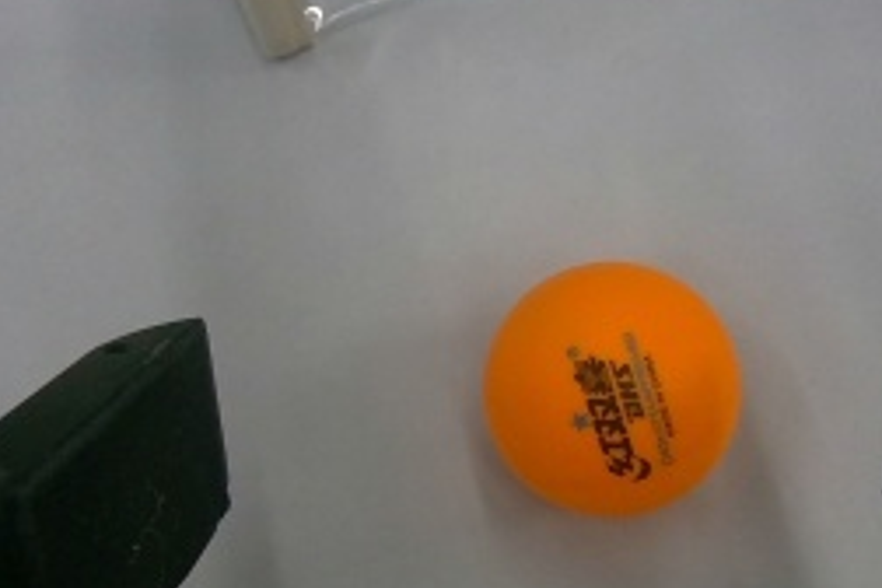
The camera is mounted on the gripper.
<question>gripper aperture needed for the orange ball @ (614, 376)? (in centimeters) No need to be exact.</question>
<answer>The orange ball @ (614, 376): about 4 cm.</answer>
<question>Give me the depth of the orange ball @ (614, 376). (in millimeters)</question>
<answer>I'd estimate 102 mm.</answer>
